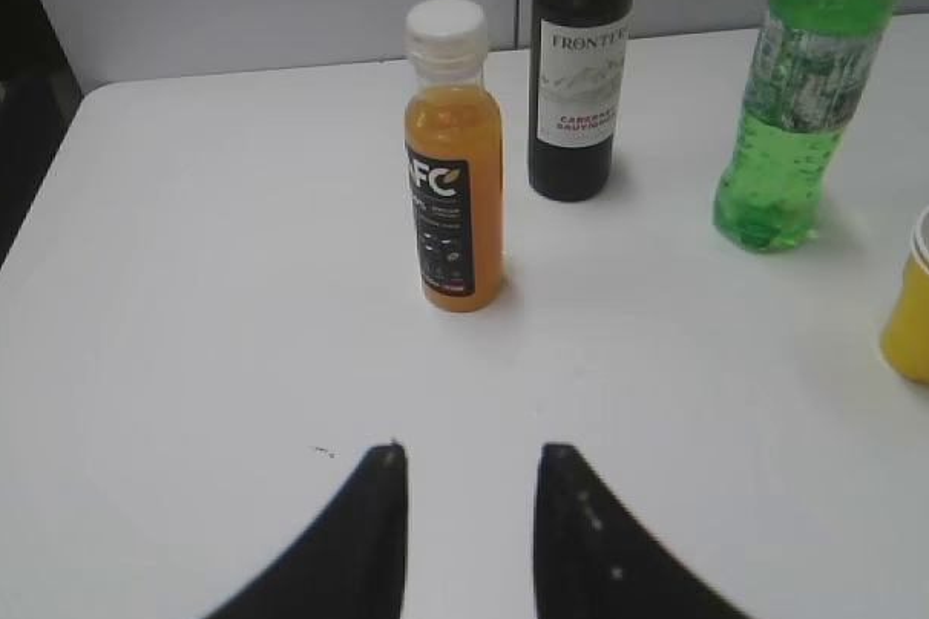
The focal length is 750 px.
- State the distance between the gripper fingertips and the bottle @ column 830, row 2.
(A) 106.4 cm
(B) 73.5 cm
(C) 50.8 cm
(D) 35.1 cm
- (D) 35.1 cm
- Quick one: lateral offset from the jaws to the white cap @ column 445, row 28?
- 0.8 cm to the left
- remaining TCP advance to the white cap @ column 445, row 28?
(A) 16.0 cm
(B) 26.3 cm
- (B) 26.3 cm
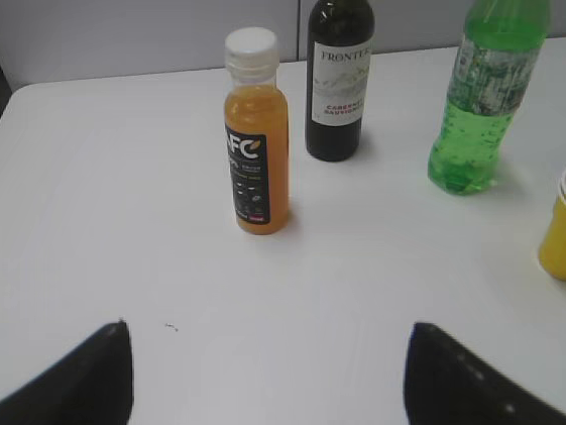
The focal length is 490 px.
- State the distance between the gripper fingertips and the white cap @ column 251, row 47.
(A) 27.1 cm
(B) 44.7 cm
- (A) 27.1 cm
- Quick one: lateral offset from the jaws to the bottle @ column 504, row 30?
(A) 17.6 cm to the right
(B) 17.6 cm to the left
- (A) 17.6 cm to the right
- remaining TCP advance to the bottle @ column 504, row 30?
(A) 29.1 cm
(B) 200.6 cm
(C) 105.4 cm
(D) 55.4 cm
- (A) 29.1 cm
